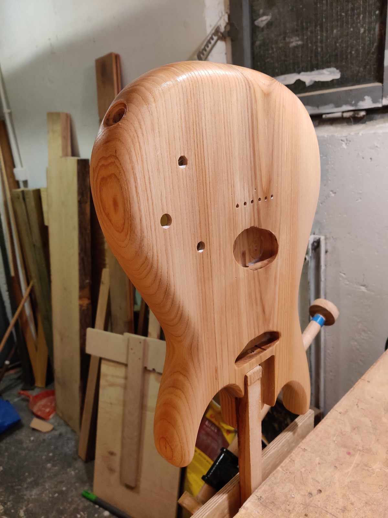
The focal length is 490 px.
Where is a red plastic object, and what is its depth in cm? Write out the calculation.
Position in the image: (41, 403)
Endpoints: (19, 390), (55, 411)
Size in the image = sqrt((55 - 19)^2 + (411 - 390)^2) = 42 px
Actual size: about 12.0 cm
Depth = focal length * actual size / size in the image = 490 * 12.0 / 42 = 140.0 cm
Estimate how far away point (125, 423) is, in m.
1.03
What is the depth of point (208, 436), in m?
0.98
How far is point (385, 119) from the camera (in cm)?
75.1
